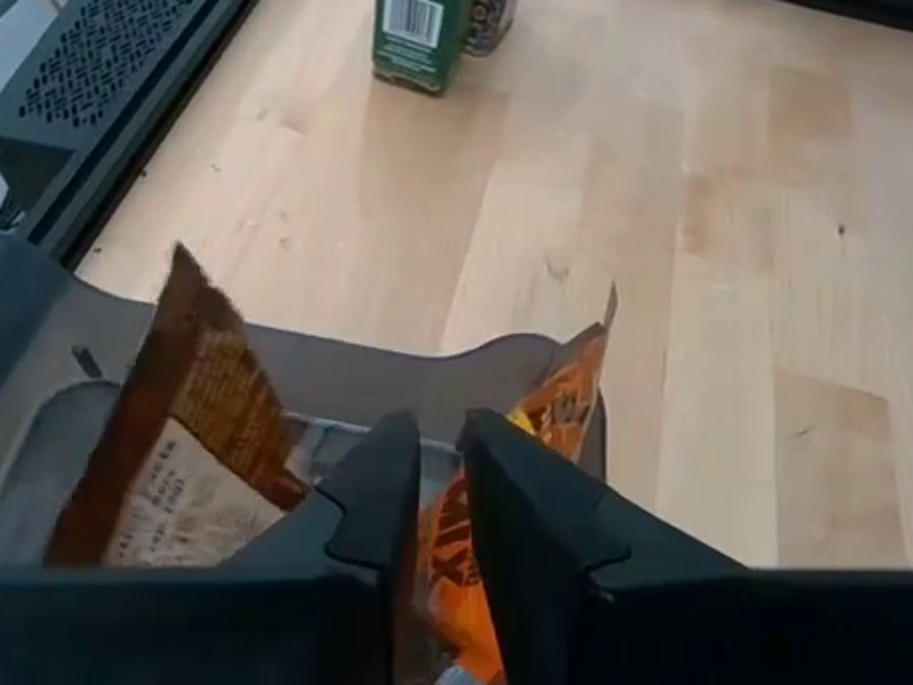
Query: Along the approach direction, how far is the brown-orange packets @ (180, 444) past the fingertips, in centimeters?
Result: 2.5 cm
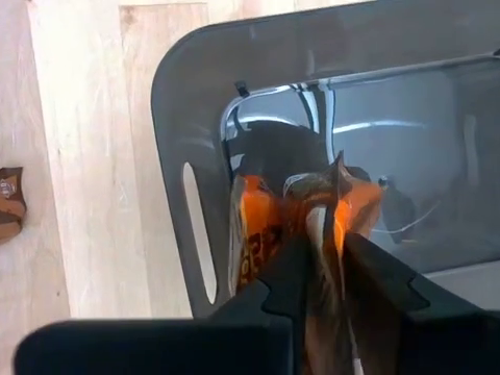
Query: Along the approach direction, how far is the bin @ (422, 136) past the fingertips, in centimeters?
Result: 9.6 cm
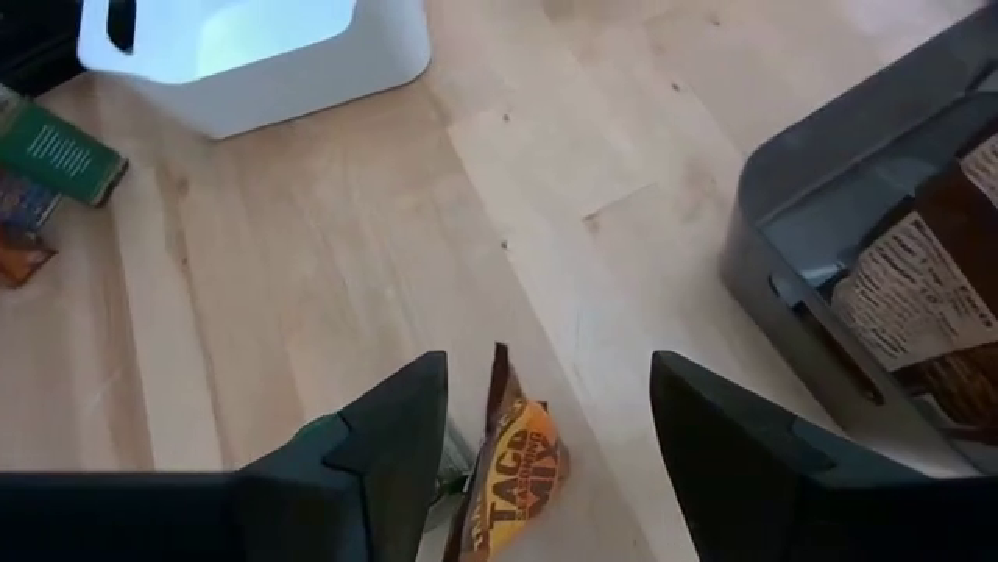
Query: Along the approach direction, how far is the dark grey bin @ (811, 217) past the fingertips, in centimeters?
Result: 14.2 cm
